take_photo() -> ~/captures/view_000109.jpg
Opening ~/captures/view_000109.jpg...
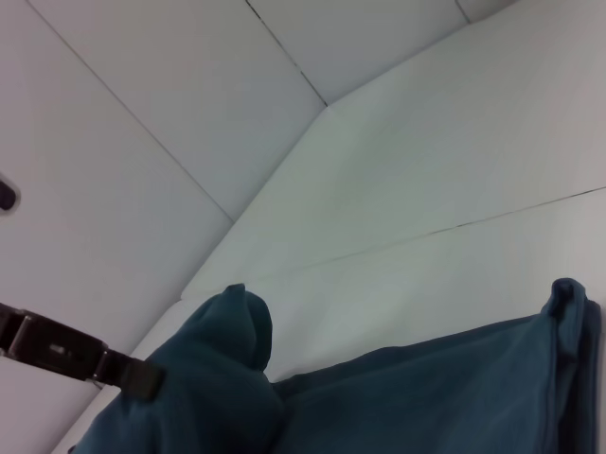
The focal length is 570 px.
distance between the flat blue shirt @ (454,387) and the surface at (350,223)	365 mm
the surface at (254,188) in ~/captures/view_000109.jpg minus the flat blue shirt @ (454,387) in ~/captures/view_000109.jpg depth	772 mm
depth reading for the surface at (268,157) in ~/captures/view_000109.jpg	1180 mm
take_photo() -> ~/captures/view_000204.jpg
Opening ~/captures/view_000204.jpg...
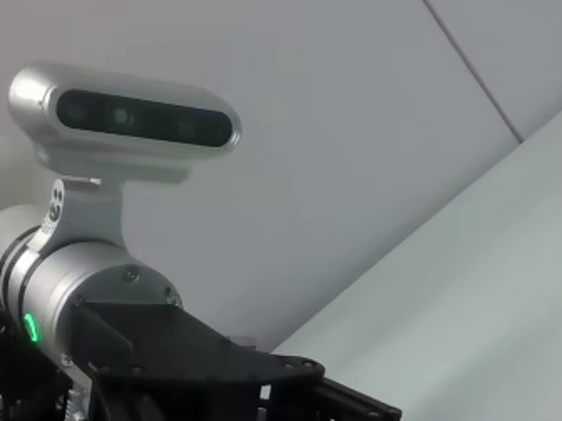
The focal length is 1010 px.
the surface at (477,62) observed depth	842 mm
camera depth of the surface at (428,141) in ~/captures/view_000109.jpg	753 mm
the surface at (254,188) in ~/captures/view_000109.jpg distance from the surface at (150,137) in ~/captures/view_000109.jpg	231 mm
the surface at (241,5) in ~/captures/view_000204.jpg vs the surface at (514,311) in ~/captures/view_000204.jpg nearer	The surface at (514,311) in ~/captures/view_000204.jpg
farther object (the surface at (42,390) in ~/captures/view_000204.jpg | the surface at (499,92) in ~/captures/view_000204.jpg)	The surface at (42,390) in ~/captures/view_000204.jpg
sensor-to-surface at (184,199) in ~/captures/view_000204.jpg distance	815 mm
